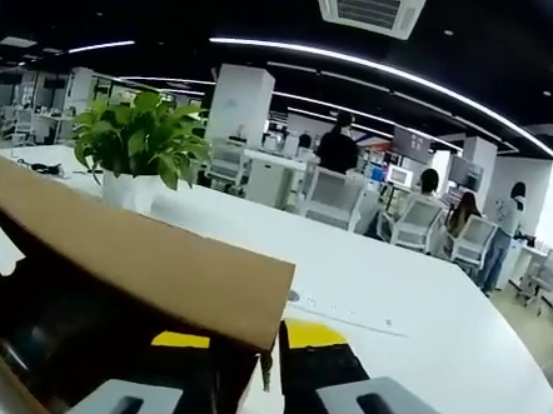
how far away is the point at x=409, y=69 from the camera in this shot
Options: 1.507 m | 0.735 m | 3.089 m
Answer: 3.089 m
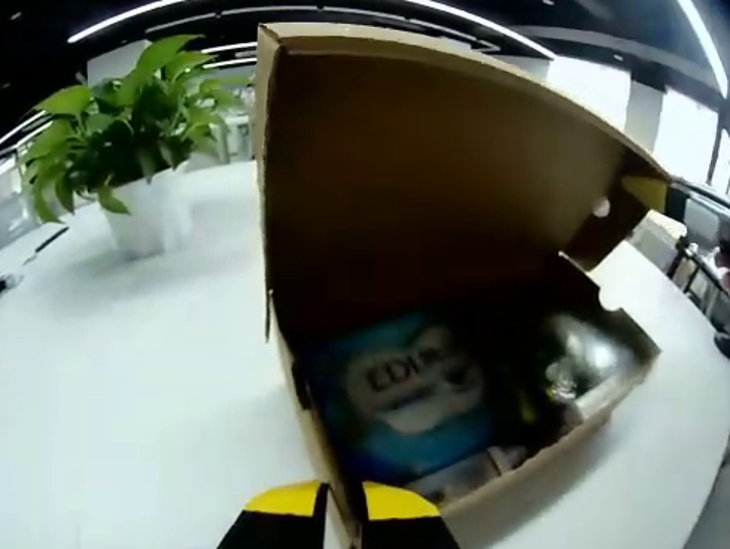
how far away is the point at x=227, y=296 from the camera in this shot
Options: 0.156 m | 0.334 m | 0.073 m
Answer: 0.334 m
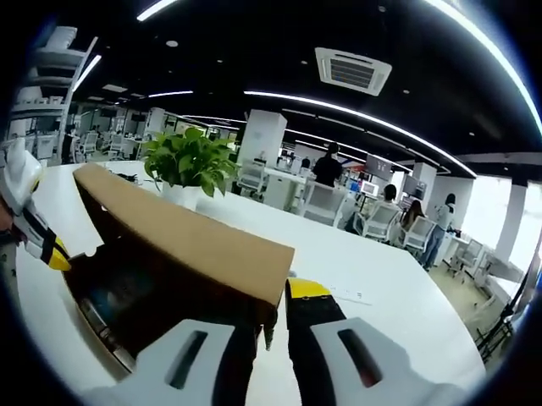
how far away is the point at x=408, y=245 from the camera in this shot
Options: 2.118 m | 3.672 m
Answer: 2.118 m
